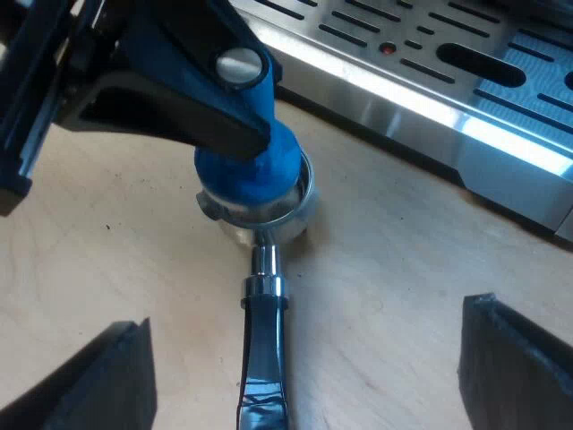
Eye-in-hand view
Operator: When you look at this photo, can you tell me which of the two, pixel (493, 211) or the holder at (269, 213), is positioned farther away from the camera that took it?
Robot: Pixel (493, 211)
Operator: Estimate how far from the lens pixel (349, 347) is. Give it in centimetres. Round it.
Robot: Roughly 31 centimetres
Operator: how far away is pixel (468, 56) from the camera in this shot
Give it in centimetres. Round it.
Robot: Roughly 35 centimetres
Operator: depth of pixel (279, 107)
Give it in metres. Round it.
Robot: Roughly 0.40 metres
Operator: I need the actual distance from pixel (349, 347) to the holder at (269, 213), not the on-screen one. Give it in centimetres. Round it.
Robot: Roughly 9 centimetres
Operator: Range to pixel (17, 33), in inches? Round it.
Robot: Roughly 6 inches
